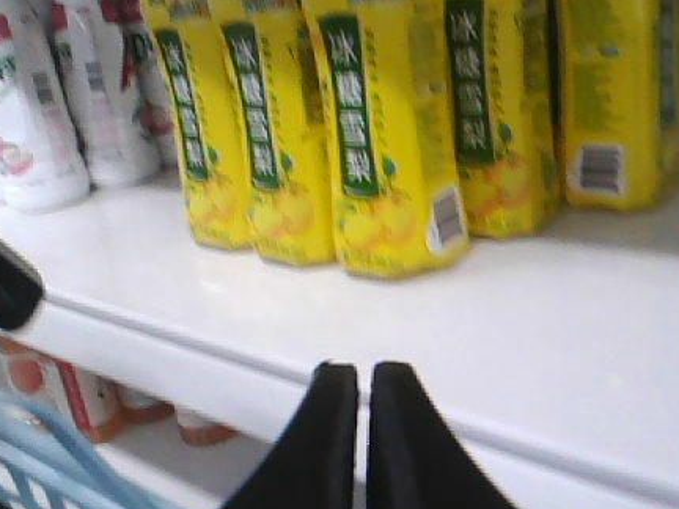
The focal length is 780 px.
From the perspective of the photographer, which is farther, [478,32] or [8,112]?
[8,112]

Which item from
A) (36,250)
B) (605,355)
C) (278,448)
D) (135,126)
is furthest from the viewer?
(135,126)

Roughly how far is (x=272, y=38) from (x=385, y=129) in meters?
0.075

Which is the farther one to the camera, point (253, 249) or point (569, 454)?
point (253, 249)

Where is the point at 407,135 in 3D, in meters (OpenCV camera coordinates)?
(0.032, -0.055, 0.358)

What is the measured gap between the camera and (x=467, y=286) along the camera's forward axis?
1.292 feet

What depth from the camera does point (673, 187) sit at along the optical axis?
18.11 inches

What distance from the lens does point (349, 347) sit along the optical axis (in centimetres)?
35.8

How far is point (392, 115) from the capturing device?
1.168 ft

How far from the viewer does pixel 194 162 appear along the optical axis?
45.2cm

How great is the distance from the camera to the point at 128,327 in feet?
1.425

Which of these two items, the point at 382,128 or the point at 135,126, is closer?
the point at 382,128

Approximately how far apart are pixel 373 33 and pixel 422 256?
110 mm

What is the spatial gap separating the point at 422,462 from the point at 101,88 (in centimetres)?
58.3

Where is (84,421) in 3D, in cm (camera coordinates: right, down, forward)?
(-23.6, 15.5, 74.4)

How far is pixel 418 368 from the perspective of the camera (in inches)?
13.21

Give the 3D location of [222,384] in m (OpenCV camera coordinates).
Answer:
(-0.054, 0.061, 0.372)

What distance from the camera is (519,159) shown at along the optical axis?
0.401 metres

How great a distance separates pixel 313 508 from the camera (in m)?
0.078

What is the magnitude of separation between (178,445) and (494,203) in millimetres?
441

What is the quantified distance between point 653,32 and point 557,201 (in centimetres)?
10.3

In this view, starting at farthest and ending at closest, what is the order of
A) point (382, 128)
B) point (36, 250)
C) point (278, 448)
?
point (36, 250)
point (382, 128)
point (278, 448)

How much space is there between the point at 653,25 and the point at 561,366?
0.648 feet
